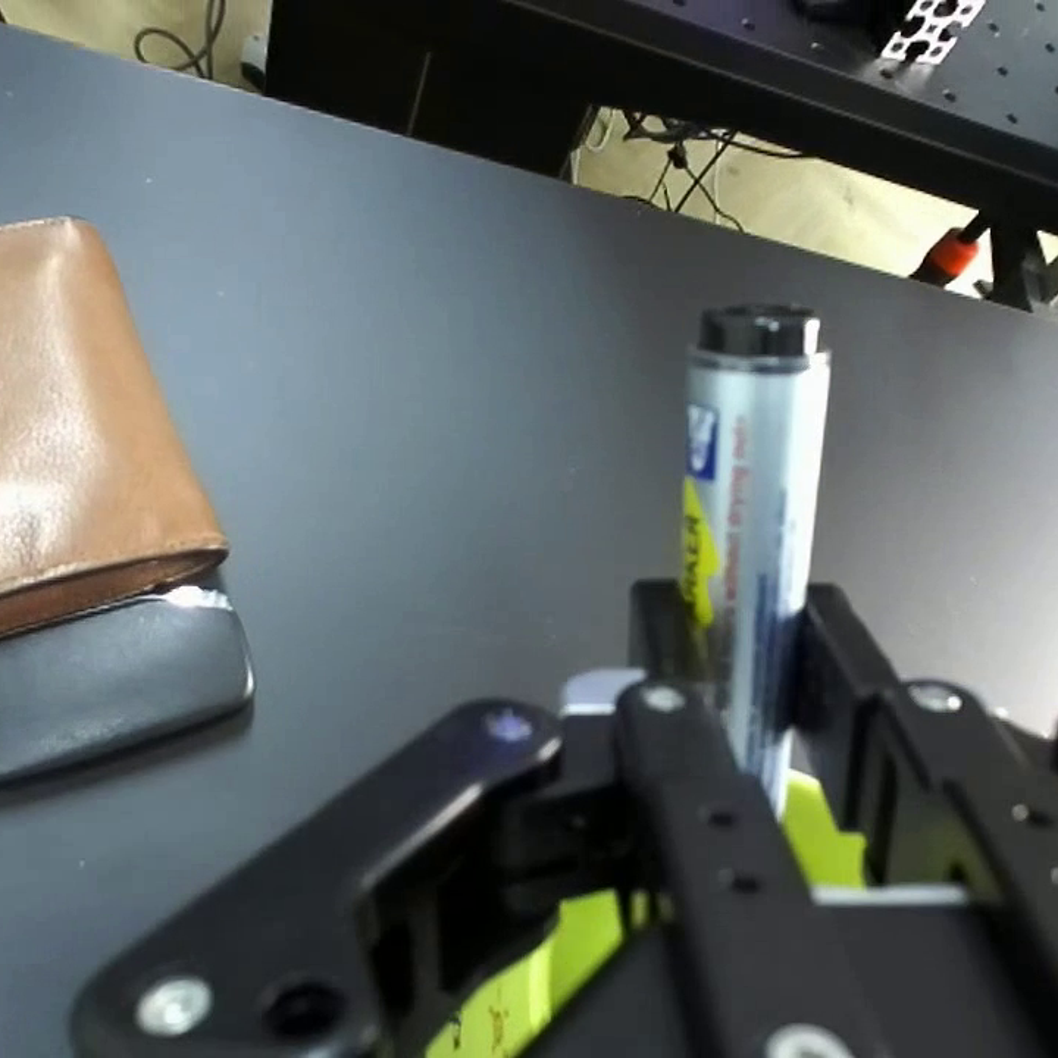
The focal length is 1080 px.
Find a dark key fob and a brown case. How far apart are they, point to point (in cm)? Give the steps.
Dark key fob: pixel (56, 695), depth ≈ 25.1 cm
Brown case: pixel (31, 504), depth ≈ 25.7 cm
Offset across the image ≈ 4.6 cm
Depth offset = 25.7 - 25.1 = 0.6 cm
Straight-line distance = sqrt(offset across the image^2 + depth offset^2) = sqrt(4.6^2 + 0.6^2) = 4.6 cm
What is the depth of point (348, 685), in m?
0.290
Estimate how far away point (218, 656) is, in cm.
26.6
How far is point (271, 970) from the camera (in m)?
0.085
